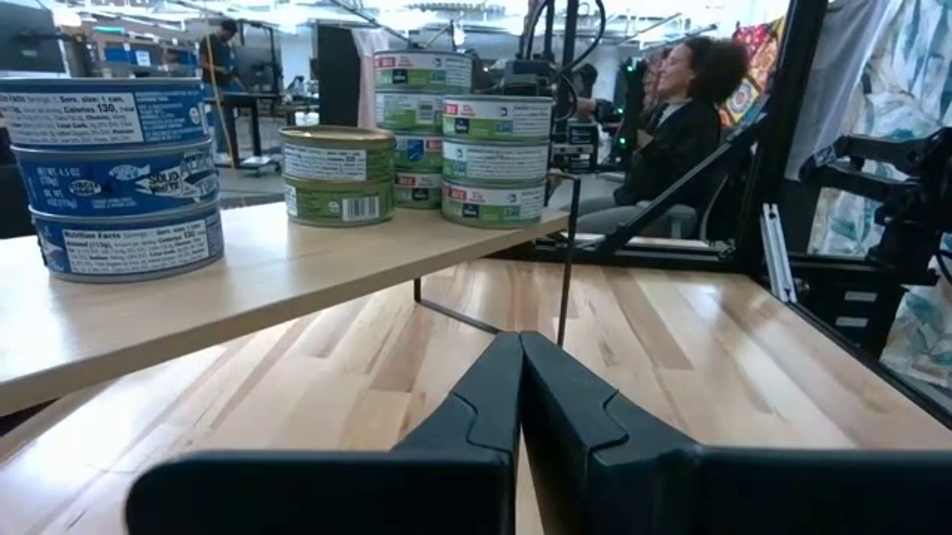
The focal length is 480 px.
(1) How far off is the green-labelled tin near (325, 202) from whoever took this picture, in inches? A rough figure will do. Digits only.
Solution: 13
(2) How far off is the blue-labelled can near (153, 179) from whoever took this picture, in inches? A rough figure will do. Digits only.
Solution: 9
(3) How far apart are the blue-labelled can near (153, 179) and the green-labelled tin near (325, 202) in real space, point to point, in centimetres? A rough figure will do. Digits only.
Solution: 12
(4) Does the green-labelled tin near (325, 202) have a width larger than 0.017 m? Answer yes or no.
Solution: yes
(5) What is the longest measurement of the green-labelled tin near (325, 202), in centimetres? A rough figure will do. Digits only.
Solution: 8
